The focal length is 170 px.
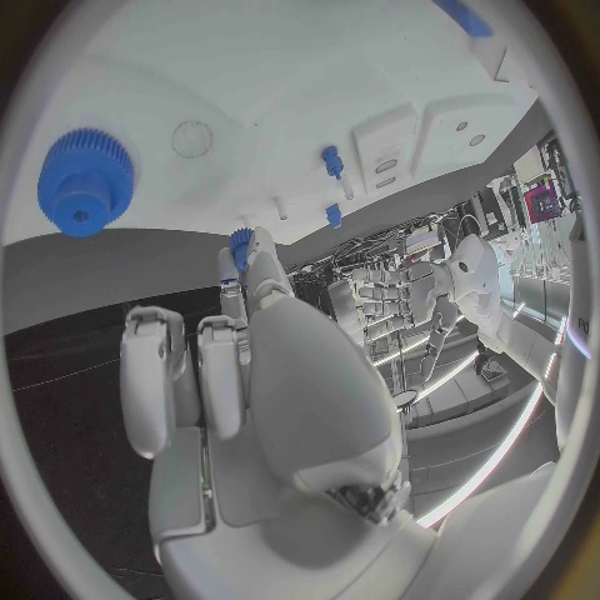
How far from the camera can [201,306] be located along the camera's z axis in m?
0.672

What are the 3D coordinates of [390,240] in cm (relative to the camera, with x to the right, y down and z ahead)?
(36.2, -17.9, 55.3)

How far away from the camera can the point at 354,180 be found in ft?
0.549

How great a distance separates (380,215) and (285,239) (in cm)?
23.1

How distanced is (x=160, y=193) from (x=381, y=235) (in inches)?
23.23

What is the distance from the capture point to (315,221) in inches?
10.06

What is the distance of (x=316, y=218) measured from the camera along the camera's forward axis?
24.2 centimetres

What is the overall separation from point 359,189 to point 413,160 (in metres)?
0.074

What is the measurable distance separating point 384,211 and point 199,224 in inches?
13.97

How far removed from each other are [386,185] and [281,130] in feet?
0.521

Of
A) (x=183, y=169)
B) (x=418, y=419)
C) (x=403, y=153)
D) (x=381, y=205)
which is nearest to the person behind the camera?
(x=183, y=169)

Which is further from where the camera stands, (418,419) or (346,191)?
(418,419)

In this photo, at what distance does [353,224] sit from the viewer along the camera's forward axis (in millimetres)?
352

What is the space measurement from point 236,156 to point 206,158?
0.020 m

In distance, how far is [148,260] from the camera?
0.162 metres

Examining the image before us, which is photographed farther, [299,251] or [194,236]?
[299,251]

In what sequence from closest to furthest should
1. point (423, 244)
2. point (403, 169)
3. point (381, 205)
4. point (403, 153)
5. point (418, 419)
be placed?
point (403, 153) < point (403, 169) < point (381, 205) < point (423, 244) < point (418, 419)

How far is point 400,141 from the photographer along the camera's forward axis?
0.102 m

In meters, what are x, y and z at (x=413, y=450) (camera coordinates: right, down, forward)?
(2.011, 2.032, 1.978)

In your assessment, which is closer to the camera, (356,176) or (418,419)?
(356,176)

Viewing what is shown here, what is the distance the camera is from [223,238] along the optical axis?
0.670ft

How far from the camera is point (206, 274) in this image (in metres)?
0.319

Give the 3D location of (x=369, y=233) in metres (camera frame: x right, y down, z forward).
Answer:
(0.237, -0.169, 0.480)
